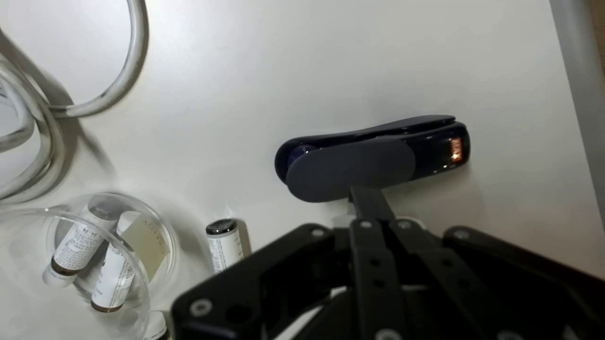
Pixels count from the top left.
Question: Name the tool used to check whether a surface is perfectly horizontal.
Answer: A spirit level.

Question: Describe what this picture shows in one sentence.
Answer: A black gripper reaches over a pale tabletop towards a dark stapler, with small labelled vials, some in a clear container, and a coiled grey cable to the left.

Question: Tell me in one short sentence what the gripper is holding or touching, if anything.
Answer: The gripper's tip is at the edge of a dark stapler, though it's unclear whether it is gripping it.

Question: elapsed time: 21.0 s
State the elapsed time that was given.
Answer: The elapsed time is 21.0 s.

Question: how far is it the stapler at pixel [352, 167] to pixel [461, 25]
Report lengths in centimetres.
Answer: 13.8 cm

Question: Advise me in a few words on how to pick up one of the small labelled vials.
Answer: Grip its sides gently, keeping it upright.

